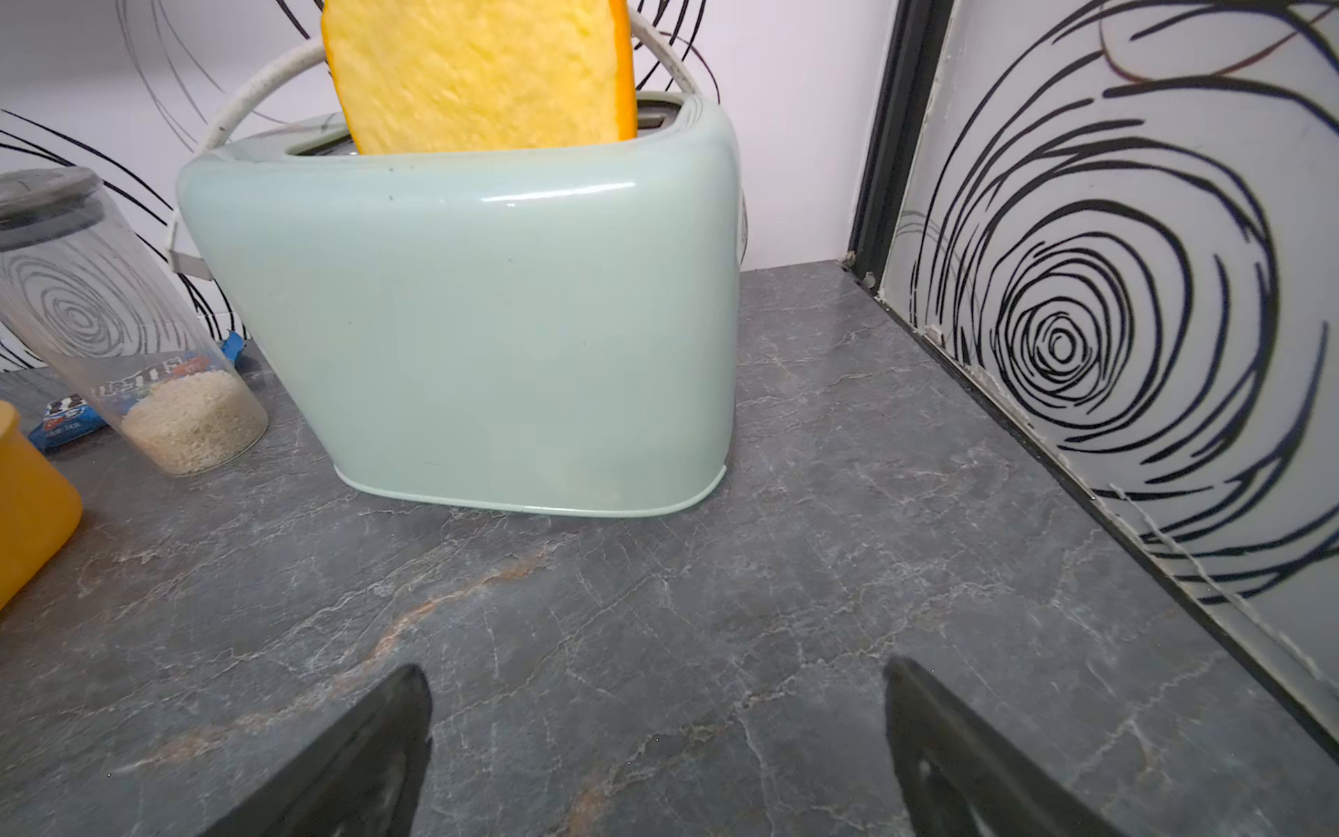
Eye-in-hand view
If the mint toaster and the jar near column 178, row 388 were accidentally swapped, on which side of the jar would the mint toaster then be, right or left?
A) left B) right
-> A) left
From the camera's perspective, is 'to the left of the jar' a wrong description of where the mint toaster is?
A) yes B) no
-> A) yes
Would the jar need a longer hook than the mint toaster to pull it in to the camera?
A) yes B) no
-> A) yes
